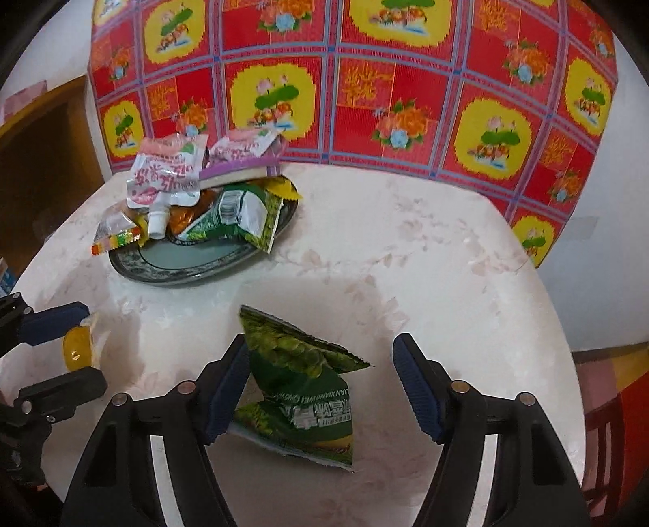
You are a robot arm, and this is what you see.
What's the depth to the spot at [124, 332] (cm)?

Roughly 12.3 centimeters.

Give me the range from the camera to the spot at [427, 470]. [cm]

About 8.3 centimeters.

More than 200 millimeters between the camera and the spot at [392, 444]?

no

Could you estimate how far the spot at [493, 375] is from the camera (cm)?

It's roughly 11.4 centimeters from the lens.

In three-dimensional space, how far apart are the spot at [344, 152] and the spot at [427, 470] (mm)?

My estimate is 332 millimeters.

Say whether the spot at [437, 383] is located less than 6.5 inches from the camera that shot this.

yes

